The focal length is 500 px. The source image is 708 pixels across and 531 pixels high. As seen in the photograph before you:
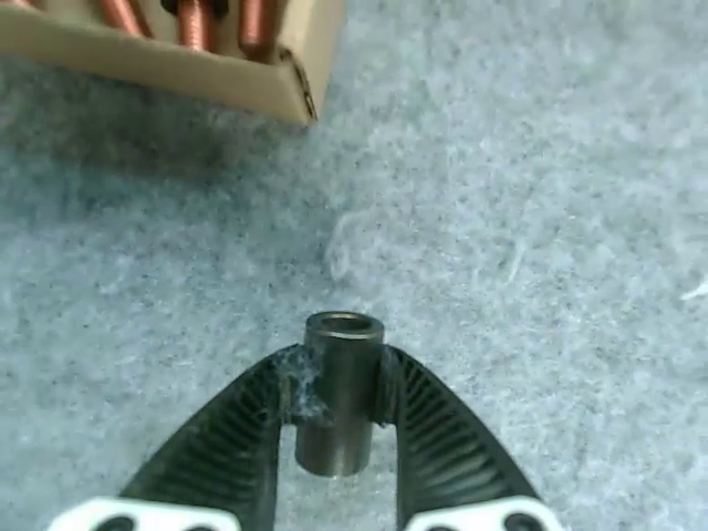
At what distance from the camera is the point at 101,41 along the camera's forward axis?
0.108m

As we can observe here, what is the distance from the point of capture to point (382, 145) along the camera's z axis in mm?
152

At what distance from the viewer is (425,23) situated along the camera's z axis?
0.151 m

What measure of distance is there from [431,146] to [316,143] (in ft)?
0.115

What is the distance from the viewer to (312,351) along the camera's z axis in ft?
0.367

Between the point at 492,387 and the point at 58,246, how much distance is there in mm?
140

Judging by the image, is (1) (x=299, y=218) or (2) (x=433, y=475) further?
(1) (x=299, y=218)

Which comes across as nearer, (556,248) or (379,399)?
(379,399)

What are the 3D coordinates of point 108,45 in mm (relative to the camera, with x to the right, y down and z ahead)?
(-56, -48, 109)

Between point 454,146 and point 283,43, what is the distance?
6.9cm

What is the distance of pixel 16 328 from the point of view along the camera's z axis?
0.498 ft

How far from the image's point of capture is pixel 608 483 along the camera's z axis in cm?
15.9

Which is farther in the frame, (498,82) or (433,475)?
(498,82)

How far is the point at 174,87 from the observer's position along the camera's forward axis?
0.143 metres

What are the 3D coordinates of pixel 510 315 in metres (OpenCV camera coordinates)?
(0.045, 0.016, 0.156)

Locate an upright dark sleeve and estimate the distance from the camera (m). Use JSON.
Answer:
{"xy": [340, 387], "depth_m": 0.110}

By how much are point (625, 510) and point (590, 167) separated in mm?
110

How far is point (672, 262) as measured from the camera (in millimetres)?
156
